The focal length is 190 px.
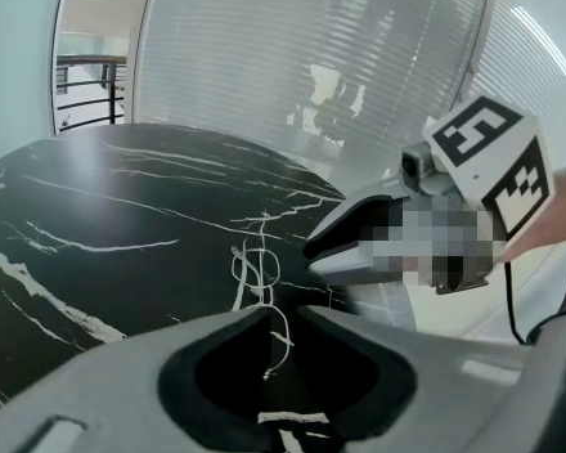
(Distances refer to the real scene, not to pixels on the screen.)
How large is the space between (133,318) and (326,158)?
0.62 meters

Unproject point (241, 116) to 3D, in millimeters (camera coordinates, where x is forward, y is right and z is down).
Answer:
(575, -138, -361)

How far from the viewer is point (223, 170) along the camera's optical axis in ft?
1.19

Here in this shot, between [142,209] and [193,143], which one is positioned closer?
[142,209]

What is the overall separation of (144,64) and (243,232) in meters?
0.80

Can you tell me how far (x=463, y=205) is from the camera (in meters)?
0.09

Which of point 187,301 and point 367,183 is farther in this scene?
point 367,183

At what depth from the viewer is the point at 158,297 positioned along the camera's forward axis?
148mm

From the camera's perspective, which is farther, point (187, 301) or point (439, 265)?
point (187, 301)

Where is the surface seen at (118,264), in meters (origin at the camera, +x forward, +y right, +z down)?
(0.154, -0.158, 0.038)

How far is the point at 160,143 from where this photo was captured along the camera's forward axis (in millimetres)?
380

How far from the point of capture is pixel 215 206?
0.881ft

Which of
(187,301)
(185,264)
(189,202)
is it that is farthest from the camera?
(189,202)

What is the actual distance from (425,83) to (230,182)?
626 millimetres

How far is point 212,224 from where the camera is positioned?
0.24 m

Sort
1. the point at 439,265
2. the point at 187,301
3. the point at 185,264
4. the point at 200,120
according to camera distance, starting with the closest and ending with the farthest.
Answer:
the point at 439,265 < the point at 187,301 < the point at 185,264 < the point at 200,120

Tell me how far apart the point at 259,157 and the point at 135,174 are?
0.946 feet

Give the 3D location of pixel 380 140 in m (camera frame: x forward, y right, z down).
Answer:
(0.544, 0.308, -0.270)

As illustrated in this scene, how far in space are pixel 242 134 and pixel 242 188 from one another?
1.235 ft

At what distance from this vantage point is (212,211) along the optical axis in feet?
0.85

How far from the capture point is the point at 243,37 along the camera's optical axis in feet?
1.42

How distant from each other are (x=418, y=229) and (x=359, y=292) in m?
0.13

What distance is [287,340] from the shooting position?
0.515 ft
